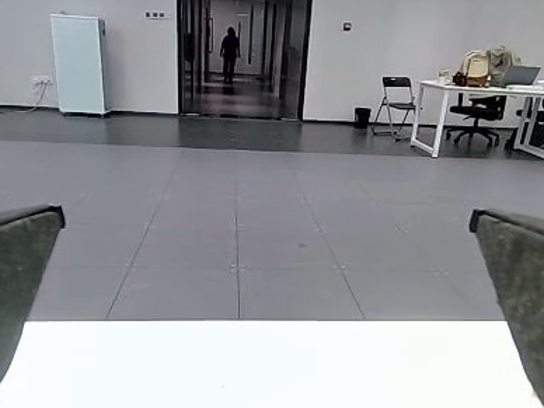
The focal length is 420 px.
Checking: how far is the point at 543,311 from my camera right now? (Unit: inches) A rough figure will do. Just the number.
3

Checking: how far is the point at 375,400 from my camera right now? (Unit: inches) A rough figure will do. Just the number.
13

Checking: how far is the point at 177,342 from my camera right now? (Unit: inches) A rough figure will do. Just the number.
15

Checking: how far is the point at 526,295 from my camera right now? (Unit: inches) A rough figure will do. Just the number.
3

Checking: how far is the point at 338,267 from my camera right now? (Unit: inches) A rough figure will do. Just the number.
86

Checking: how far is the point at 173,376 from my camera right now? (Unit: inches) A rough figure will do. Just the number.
13

